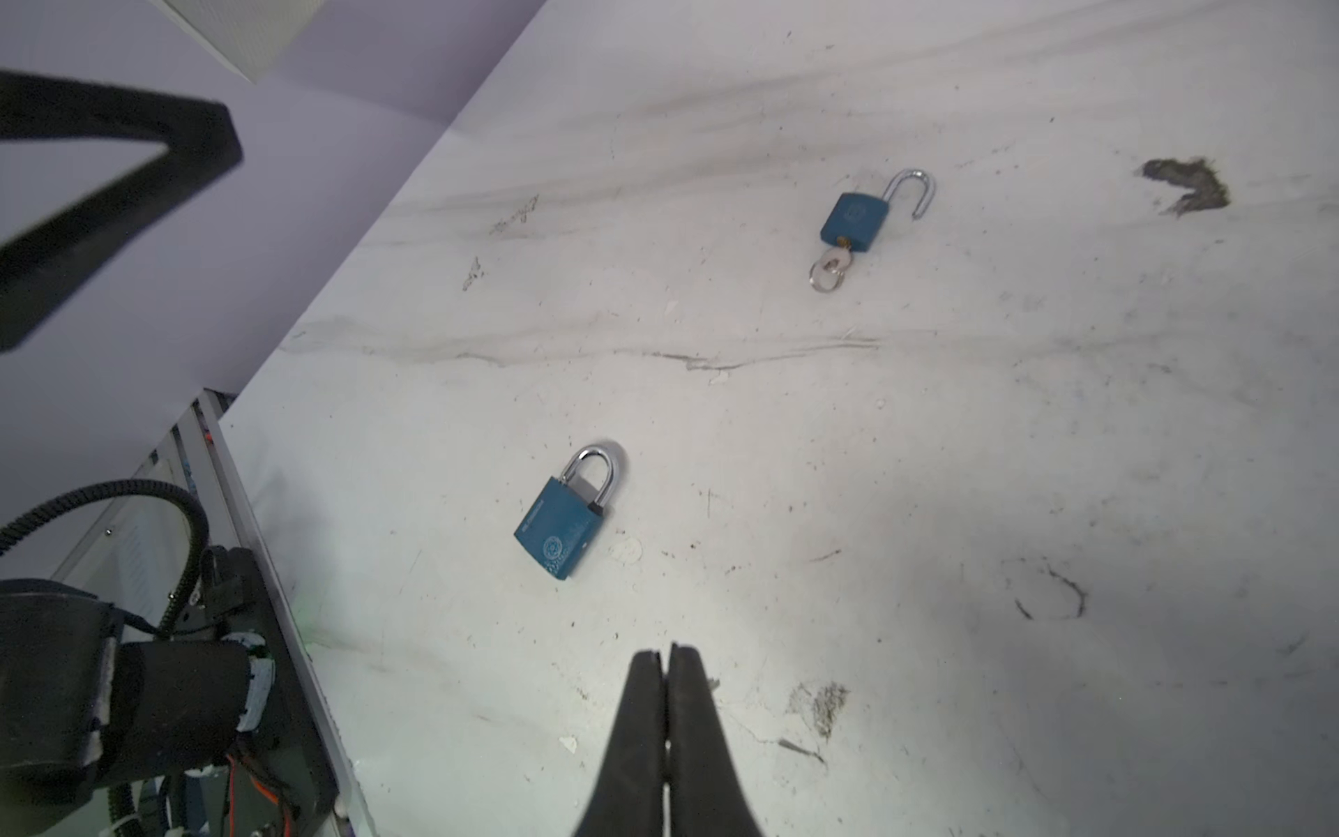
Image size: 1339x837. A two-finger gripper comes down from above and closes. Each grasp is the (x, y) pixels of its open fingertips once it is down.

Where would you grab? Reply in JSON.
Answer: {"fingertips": [[808, 226], [895, 250]]}

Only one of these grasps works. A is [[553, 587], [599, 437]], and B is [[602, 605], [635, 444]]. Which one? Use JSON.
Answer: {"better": "A", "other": "slips"}

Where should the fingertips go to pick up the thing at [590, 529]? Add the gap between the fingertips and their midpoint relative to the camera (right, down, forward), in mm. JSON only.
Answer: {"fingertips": [[544, 476], [618, 538]], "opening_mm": 58, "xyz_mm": [-43, 49, 246]}

